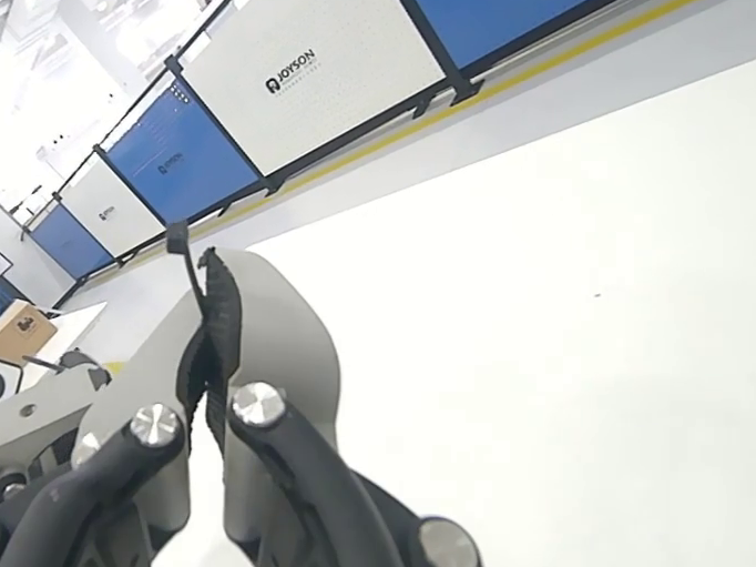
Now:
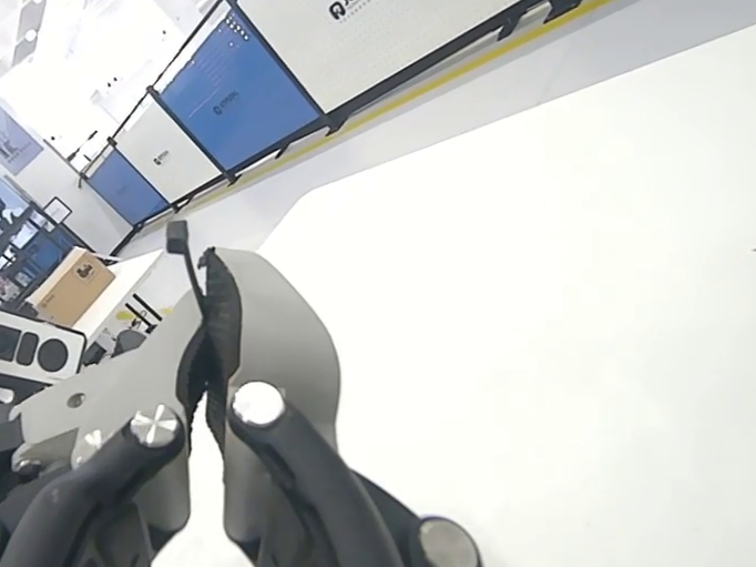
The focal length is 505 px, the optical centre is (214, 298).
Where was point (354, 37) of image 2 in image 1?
[288, 109]
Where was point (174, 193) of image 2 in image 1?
[119, 248]
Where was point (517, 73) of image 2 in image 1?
[431, 147]
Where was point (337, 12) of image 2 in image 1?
[273, 87]
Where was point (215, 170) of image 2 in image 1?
[159, 226]
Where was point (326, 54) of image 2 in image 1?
[263, 123]
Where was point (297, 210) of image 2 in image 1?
hidden
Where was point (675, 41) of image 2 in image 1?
[558, 126]
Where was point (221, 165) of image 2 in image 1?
[165, 222]
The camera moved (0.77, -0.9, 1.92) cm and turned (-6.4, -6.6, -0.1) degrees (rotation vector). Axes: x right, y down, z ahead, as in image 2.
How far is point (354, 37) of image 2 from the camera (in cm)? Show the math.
Same point in image 1: (288, 109)
Lens distortion: small
With the camera's turn undone = (288, 109) rotated by (6.4, 6.6, 0.1) degrees = (355, 36)
Shift in x = 355 - 354 = 1 px, too small to triangulate
Depth by eye ≈ 263.2 cm
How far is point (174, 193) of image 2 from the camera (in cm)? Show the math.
Same point in image 1: (119, 248)
Lens distortion: small
With the camera's turn undone = (119, 248) rotated by (6.4, 6.6, 0.1) degrees = (177, 191)
Shift in x = 177 - 174 = 3 px, too small to triangulate
Depth by eye ≈ 475.5 cm
